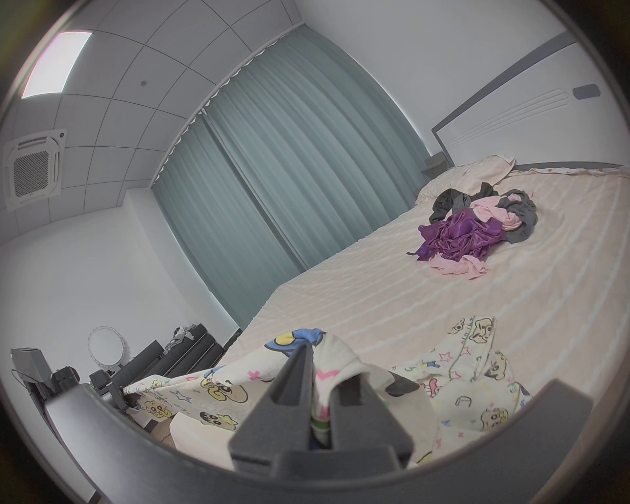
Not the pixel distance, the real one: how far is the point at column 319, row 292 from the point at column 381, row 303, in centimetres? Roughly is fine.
Roughly 45 cm.
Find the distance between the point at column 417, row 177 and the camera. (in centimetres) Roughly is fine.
Roughly 148 cm.
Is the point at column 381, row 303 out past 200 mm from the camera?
Yes.
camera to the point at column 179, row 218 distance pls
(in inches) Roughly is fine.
Roughly 82 in.
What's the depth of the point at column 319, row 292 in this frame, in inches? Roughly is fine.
Roughly 36 in.
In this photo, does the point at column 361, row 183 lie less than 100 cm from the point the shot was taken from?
No.
